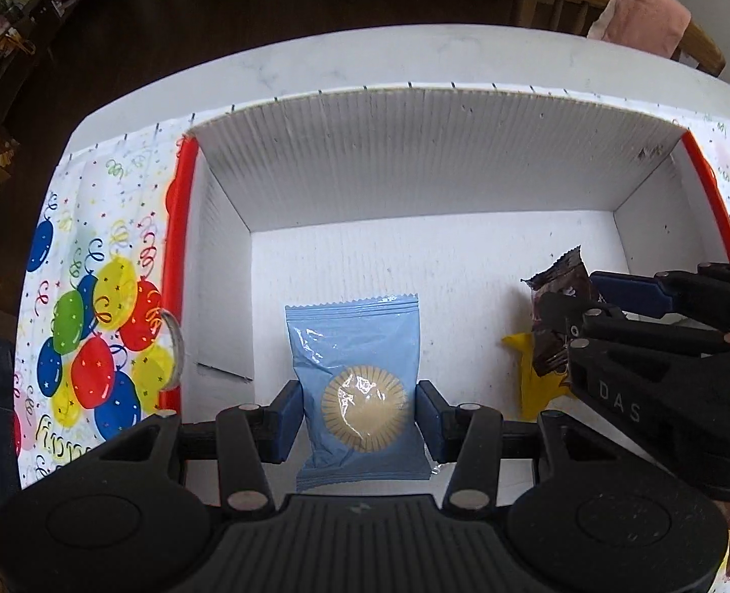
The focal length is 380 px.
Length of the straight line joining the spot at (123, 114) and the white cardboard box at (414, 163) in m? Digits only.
0.314
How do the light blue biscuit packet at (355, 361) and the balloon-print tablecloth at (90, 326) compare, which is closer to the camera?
light blue biscuit packet
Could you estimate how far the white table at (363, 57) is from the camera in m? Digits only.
0.301
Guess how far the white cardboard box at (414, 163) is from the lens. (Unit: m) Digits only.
0.196
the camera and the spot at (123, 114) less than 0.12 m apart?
no
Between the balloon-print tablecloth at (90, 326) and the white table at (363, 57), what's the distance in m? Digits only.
0.327
